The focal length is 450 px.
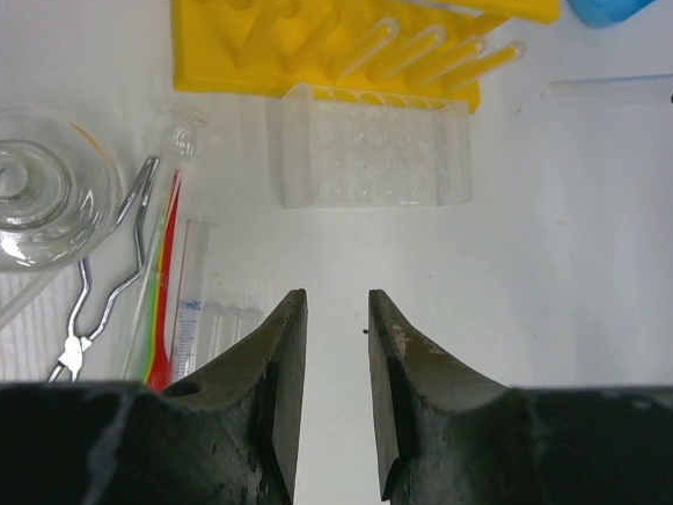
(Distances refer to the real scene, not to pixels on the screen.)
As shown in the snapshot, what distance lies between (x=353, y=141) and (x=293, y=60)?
0.069 m

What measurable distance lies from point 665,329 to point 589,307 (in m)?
0.131

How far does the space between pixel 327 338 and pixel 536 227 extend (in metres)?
0.223

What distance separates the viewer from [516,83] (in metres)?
0.395

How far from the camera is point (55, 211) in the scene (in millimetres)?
202

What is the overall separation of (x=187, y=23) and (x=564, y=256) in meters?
0.369

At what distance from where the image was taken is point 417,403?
0.065 metres

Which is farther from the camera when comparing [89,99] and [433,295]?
[433,295]

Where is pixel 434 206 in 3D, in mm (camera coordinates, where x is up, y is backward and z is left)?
(36, -358, -78)

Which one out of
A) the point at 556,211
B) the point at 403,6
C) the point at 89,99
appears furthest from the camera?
the point at 556,211

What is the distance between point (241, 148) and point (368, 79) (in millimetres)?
105

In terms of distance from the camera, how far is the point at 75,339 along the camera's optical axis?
0.831 ft

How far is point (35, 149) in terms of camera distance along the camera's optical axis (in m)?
0.195

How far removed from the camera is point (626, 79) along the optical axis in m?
0.460

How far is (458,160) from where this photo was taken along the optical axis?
1.200 feet

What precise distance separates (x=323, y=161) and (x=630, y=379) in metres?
0.396

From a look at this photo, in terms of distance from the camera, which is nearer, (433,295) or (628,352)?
(433,295)

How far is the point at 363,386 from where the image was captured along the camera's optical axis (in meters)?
0.331

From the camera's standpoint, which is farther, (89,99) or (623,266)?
(623,266)

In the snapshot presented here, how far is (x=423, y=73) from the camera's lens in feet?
1.042

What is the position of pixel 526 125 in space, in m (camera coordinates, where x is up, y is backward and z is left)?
(0.114, -0.400, -0.171)

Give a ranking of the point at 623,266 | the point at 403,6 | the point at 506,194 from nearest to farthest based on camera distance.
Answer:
the point at 403,6 < the point at 506,194 < the point at 623,266

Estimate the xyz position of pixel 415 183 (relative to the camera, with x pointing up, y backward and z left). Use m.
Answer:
(0.053, -0.348, -0.061)
